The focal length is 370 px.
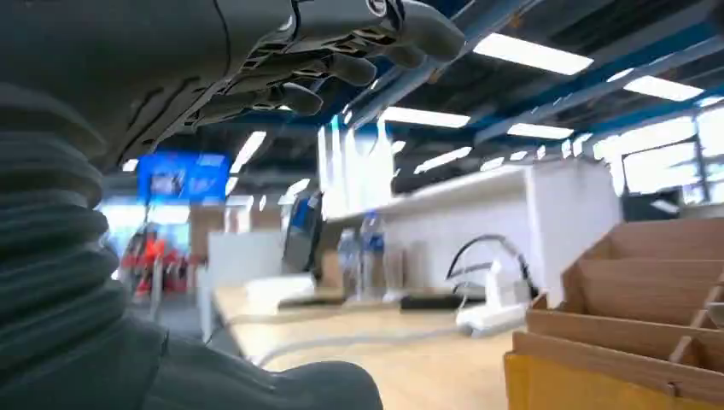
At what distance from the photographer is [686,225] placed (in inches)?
12.20

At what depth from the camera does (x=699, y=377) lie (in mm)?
187

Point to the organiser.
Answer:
(649, 291)

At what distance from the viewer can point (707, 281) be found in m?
0.273

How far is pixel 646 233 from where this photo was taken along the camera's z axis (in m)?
0.338
